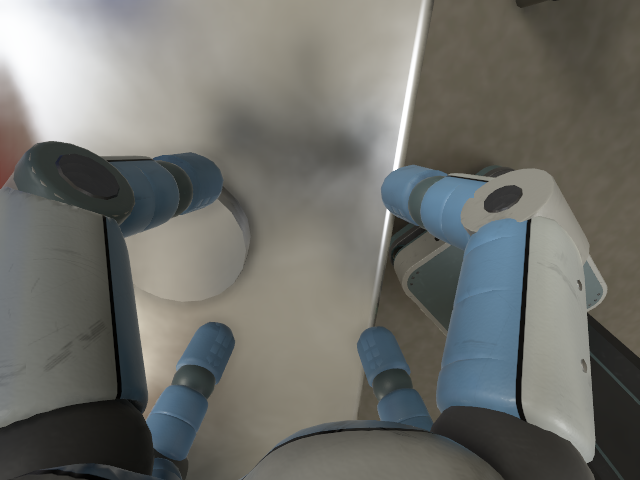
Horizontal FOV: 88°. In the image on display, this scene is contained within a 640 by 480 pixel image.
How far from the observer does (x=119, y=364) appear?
0.051 meters

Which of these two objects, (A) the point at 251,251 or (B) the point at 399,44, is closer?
(B) the point at 399,44

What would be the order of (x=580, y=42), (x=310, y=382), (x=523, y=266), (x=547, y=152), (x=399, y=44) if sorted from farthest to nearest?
(x=547, y=152), (x=580, y=42), (x=310, y=382), (x=399, y=44), (x=523, y=266)

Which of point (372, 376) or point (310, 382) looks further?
point (310, 382)

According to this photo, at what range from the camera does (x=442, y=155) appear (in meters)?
1.021

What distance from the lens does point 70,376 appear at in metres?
0.045

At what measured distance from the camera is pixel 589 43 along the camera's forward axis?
893mm

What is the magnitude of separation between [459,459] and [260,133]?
151mm

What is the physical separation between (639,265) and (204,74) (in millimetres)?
1670

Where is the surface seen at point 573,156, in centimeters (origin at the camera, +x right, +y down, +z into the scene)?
(79.8, -26.3, 103.6)

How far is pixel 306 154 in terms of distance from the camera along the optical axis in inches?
6.39

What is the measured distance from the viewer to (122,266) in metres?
0.064

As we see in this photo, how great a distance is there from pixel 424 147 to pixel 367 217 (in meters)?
0.920

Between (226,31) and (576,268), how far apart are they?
0.148 m

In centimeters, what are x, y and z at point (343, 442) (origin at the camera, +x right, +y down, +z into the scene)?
(0.2, 2.0, 3.2)

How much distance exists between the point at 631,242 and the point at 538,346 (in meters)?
1.578

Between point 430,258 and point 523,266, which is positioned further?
point 430,258

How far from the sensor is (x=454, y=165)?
3.402ft

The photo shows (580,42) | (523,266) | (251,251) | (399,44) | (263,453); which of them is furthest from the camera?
(580,42)

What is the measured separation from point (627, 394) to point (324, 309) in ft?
2.867

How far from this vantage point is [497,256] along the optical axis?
65mm

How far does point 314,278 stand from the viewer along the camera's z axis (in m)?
0.196

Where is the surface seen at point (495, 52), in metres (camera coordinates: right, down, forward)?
(0.477, -0.510, 0.896)
